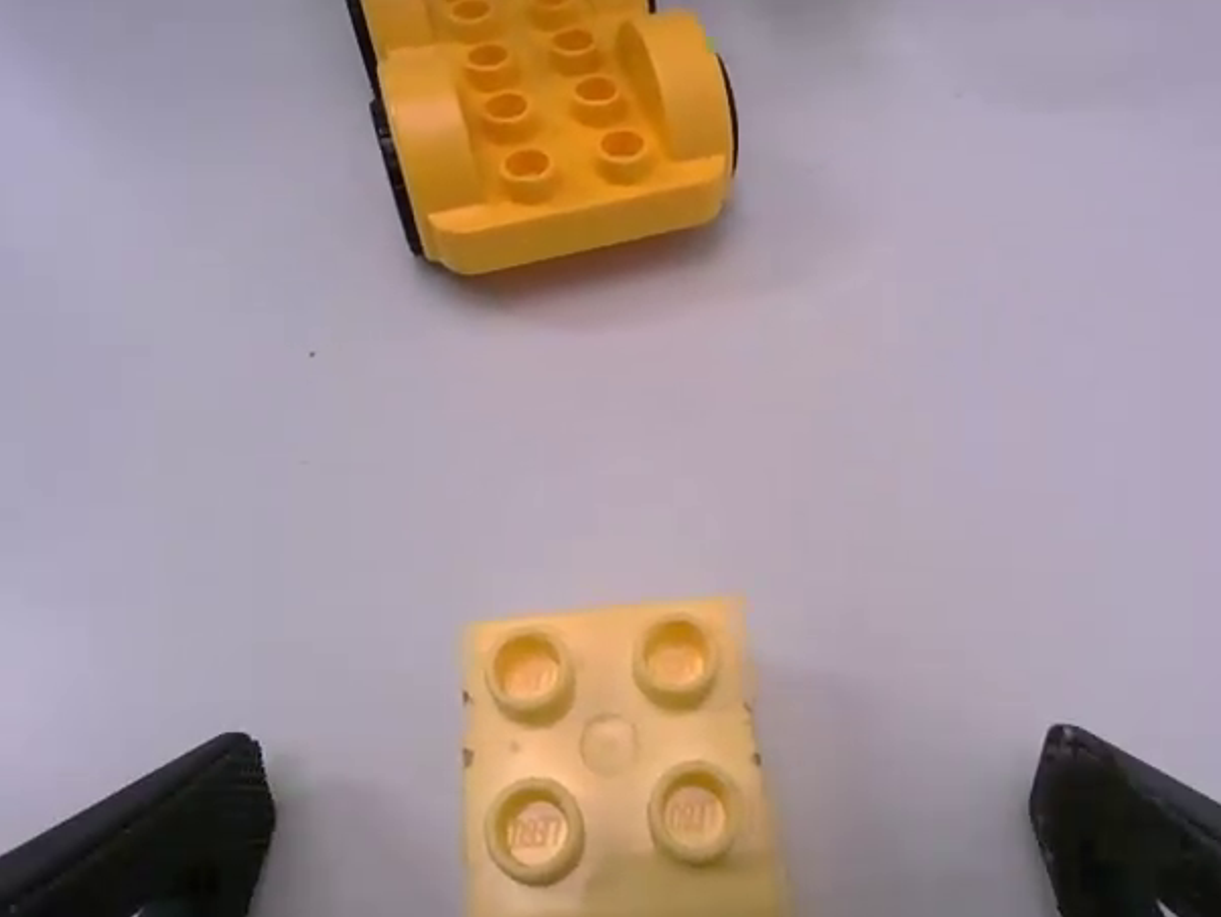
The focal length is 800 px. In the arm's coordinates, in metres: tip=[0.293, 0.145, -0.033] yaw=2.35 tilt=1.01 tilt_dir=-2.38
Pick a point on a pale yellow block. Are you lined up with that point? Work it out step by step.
Pale yellow block: pixel (607, 800)
Spot straight below the gripper: (649, 775)
Offset right in the picture ≈ -0.004 m
Offset up in the picture ≈ -0.006 m
Picture right, in the arm's axes = (cos(yaw), sin(yaw)) = (cos(2.35), sin(2.35)) = (-0.703, 0.711)
Picture up, in the arm's axes = (-sin(yaw), cos(yaw)) = (-0.711, -0.703)
Move = offset right × picture right + offset up × picture up = -0.004 × (-0.703, 0.711) + (-0.006) × (-0.711, -0.703) = (0.007, 0.001) m
New position = tip + move = (0.293, 0.145) + (0.007, 0.001) = (0.300, 0.146) m
Distance to move = √(0.007² + 0.001²) = 0.007 m
Lined up (within 0.02 m)? 0.007 < 0.02, so yes
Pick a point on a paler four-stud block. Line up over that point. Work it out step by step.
Paler four-stud block: pixel (611, 861)
Spot straight below the gripper: (649, 775)
Offset right in the picture ≈ -0.003 m
Offset up in the picture ≈ -0.011 m
Picture right, in the arm's axes = (cos(yaw), sin(yaw)) = (cos(2.35), sin(2.35)) = (-0.703, 0.711)
Picture up, in the arm's axes = (-sin(yaw), cos(yaw)) = (-0.711, -0.703)
Move = offset right × picture right + offset up × picture up = -0.003 × (-0.703, 0.711) + (-0.011) × (-0.711, -0.703) = (0.010, 0.006) m
New position = tip + move = (0.293, 0.145) + (0.010, 0.006) = (0.303, 0.151) m
Distance to move = √(0.010² + 0.006²) = 0.012 m
Lined up to begin with (within 0.02 m)? 0.012 < 0.02, so yes
